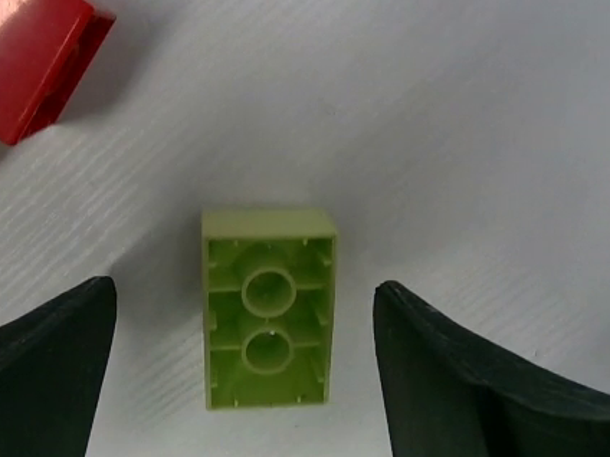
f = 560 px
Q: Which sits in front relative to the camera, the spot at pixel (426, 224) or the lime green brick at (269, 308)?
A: The lime green brick at (269, 308).
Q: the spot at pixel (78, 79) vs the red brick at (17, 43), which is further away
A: The spot at pixel (78, 79).
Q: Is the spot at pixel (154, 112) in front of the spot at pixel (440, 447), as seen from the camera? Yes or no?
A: No.
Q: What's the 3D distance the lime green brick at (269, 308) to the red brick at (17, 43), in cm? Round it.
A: 8 cm.
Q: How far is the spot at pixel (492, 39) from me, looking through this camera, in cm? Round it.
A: 15 cm.
